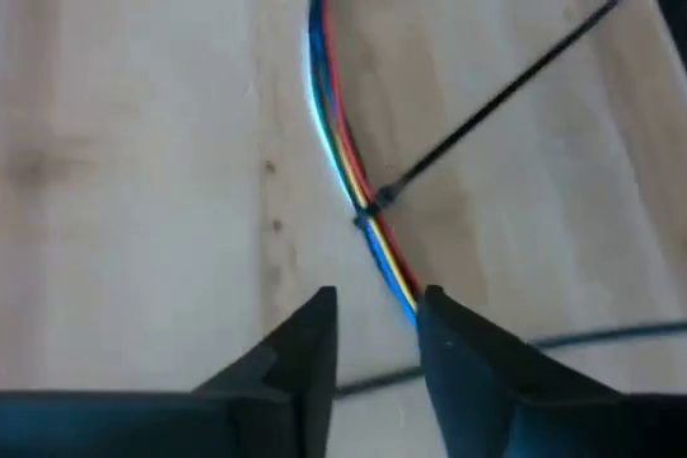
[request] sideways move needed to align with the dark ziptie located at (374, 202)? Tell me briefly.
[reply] Roughly 0.6 cm right.
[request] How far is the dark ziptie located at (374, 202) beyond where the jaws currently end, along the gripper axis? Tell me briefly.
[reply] Close to 6.9 cm.
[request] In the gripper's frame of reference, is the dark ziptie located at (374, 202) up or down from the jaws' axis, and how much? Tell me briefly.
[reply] About 0.8 cm up.
